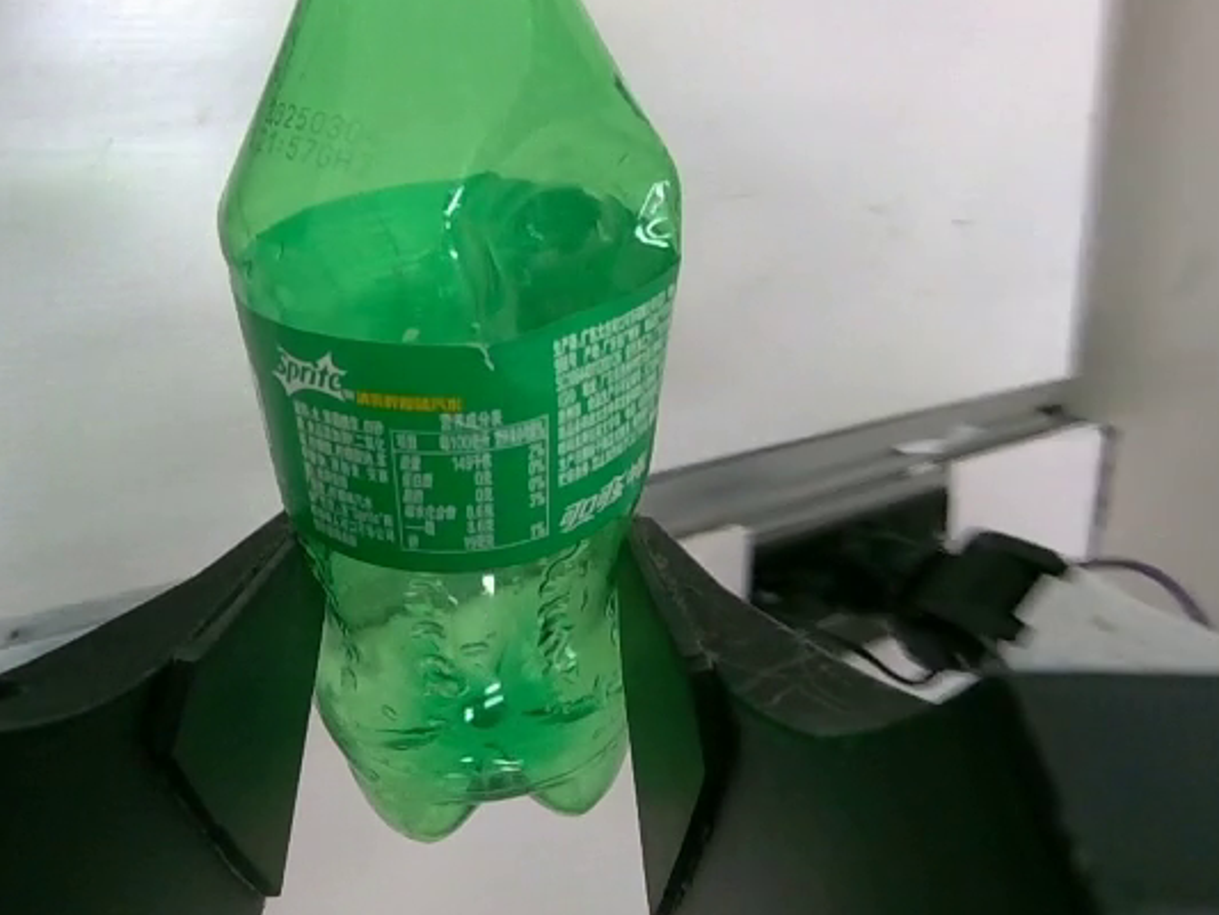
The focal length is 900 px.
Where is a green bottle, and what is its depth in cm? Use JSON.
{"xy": [453, 330], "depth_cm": 9.5}
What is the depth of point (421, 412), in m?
0.099
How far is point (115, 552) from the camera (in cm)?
39.8
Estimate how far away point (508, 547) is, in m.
0.112
